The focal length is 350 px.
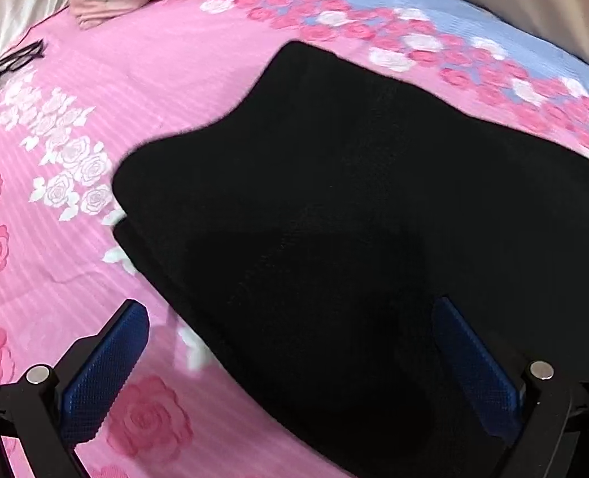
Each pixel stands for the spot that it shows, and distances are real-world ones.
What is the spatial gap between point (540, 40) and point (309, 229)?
38.7 cm

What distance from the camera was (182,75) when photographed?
226 mm

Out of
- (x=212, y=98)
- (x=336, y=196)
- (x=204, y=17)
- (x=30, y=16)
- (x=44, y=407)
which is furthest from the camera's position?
(x=30, y=16)

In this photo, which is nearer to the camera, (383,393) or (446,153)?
(383,393)

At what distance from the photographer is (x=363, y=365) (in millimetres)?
119

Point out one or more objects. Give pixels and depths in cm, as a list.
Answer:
- pink rose bedsheet (8, 237): 15.3 cm

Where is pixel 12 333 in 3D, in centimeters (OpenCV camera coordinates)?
(-13.9, 5.3, 12.6)

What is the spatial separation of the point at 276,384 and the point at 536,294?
0.386ft

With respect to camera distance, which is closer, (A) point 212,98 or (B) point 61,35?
(A) point 212,98

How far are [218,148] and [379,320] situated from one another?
0.369 feet

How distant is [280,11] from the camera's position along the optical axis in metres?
0.283

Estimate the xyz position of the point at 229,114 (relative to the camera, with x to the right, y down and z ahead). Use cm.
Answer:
(-3.7, -7.1, 18.8)

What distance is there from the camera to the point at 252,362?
0.124 meters

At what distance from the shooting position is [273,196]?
14.9 centimetres

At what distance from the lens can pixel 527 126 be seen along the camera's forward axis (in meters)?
0.204

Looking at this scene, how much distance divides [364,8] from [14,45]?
46.8 cm

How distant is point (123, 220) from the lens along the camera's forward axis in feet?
0.524

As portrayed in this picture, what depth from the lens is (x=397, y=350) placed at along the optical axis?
0.120 m
